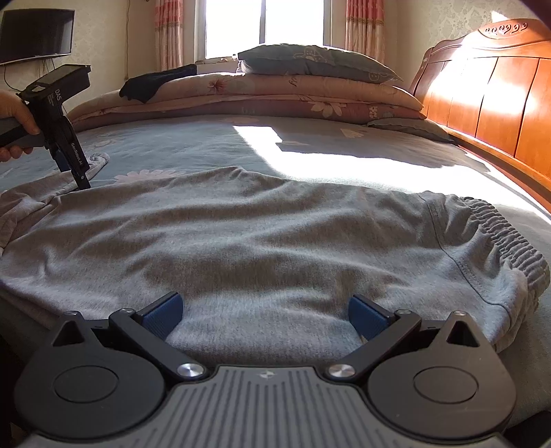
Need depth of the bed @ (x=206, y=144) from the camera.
539 mm.
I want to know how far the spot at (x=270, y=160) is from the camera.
427 mm.
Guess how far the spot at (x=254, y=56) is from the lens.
833 mm.
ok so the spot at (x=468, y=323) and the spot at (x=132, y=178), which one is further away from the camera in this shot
The spot at (x=132, y=178).
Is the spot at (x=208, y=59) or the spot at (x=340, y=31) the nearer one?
The spot at (x=340, y=31).
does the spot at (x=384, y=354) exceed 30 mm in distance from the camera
Yes.
